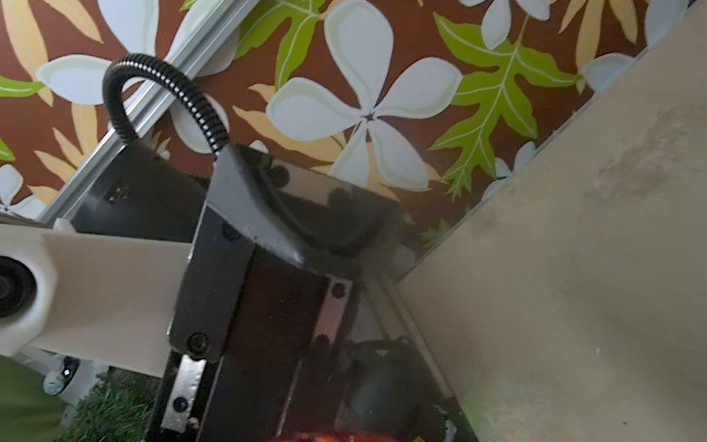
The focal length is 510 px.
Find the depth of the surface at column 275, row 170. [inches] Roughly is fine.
~7 inches.
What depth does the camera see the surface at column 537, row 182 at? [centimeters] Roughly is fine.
~70 centimeters.
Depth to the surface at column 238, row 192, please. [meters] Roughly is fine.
~0.15 meters.
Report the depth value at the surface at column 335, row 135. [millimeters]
~703 millimeters.
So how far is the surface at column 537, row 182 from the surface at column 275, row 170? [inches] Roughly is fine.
~24 inches.
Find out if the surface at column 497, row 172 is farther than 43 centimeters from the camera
Yes.
